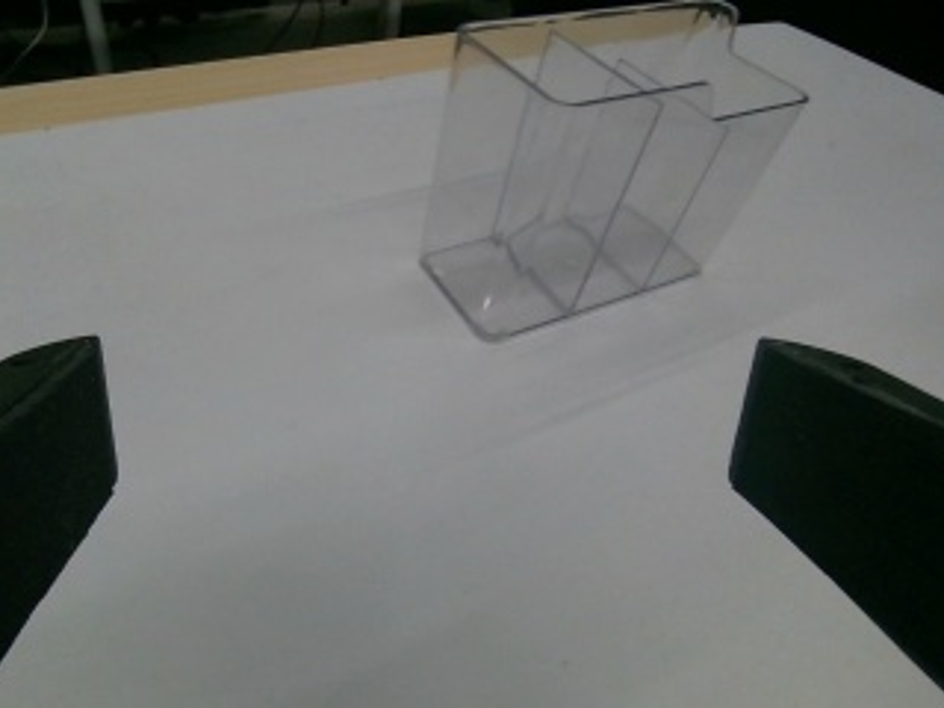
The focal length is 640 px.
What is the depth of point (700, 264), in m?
0.293
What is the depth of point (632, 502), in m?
0.215
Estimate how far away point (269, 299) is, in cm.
26.6
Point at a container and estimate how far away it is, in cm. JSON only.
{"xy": [603, 178], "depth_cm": 21.5}
